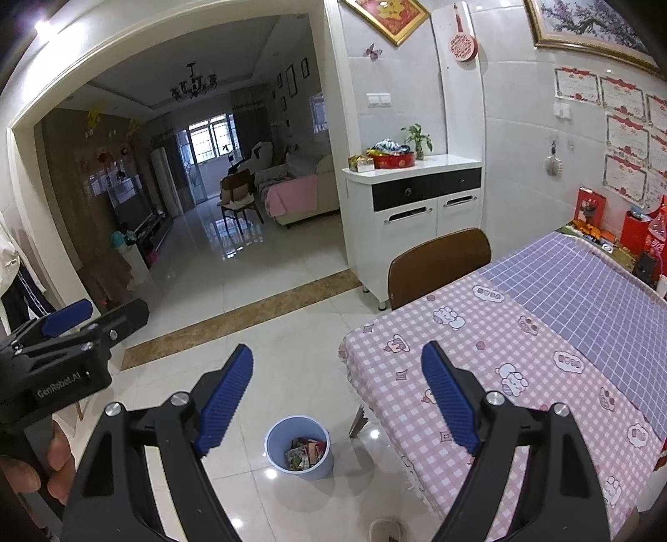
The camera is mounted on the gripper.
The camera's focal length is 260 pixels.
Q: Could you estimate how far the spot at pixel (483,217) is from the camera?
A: 156.3 cm
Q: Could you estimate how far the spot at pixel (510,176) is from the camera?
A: 122.3 cm
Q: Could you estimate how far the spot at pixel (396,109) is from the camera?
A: 132.1 cm
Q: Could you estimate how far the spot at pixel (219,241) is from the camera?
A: 310.3 cm
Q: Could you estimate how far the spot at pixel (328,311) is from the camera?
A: 167.9 cm
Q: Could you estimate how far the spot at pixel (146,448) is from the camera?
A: 86.7 cm
